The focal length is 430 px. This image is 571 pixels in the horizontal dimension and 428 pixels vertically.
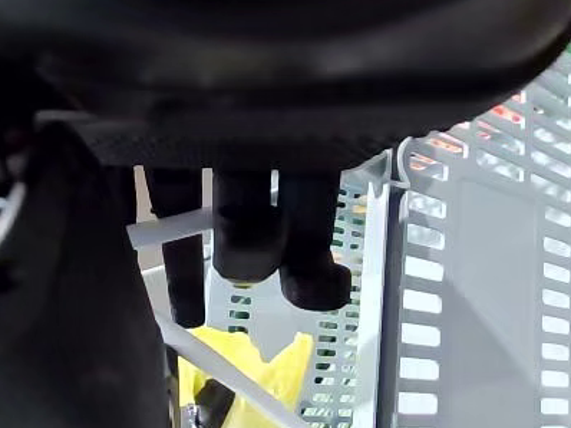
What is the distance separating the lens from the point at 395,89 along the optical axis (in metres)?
0.063

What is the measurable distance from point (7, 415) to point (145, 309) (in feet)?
0.089

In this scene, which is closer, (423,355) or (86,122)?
(86,122)

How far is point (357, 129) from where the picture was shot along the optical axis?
2.68 inches

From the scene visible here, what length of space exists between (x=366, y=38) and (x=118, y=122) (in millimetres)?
34

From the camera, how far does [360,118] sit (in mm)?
66

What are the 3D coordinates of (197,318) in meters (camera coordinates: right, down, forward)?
(-0.031, 0.037, 0.150)

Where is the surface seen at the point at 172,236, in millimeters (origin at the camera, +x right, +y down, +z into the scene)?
(-31, 6, 118)

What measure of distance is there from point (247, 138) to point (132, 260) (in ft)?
0.100

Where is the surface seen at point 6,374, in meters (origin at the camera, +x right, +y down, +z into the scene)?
(-0.040, 0.023, 0.058)

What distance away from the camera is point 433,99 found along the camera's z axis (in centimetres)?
6.6

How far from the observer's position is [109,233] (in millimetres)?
67

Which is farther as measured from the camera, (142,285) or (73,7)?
(142,285)

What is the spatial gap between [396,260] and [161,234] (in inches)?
4.83

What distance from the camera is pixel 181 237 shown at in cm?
12.2

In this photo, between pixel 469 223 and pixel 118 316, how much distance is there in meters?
0.197

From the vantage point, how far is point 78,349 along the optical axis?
0.064 metres

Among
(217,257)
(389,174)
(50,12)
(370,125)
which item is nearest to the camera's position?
(50,12)

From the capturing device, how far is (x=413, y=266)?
0.676 feet

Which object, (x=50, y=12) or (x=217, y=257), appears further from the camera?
(x=217, y=257)

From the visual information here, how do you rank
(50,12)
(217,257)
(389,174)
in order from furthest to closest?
1. (389,174)
2. (217,257)
3. (50,12)

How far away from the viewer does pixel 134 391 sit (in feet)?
0.256
